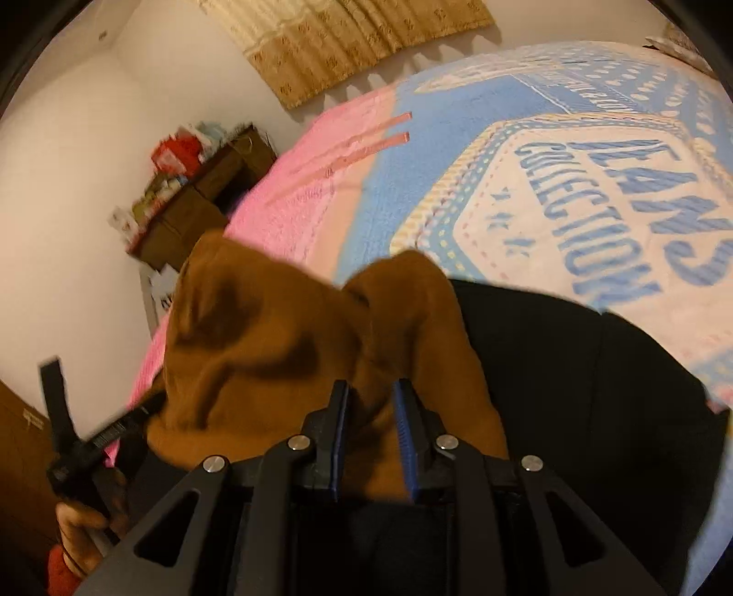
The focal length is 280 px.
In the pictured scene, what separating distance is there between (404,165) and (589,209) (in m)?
0.202

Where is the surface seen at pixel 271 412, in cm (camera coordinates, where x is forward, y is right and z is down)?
(13.0, -4.9, 4.9)

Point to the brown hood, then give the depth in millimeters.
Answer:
(284, 339), 134 millimeters

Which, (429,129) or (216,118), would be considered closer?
(429,129)

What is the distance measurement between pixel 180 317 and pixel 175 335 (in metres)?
0.013

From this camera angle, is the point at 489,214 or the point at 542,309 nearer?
the point at 542,309

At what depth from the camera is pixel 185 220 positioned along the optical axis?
118.1 cm

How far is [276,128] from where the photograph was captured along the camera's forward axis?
1.629 metres

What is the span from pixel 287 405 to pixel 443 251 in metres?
0.126

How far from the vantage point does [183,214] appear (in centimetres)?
116.7

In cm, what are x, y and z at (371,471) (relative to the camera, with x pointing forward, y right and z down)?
(10.1, 0.1, 6.3)

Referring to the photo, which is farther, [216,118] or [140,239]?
[216,118]

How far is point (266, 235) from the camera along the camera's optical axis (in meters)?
0.343

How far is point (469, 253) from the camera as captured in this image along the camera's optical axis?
0.155m

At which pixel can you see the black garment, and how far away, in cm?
[573, 389], 8.4 cm

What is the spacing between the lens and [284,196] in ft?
1.362

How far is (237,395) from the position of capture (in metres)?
0.136

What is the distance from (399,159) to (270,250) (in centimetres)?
18.3

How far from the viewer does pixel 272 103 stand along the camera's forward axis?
144.8cm
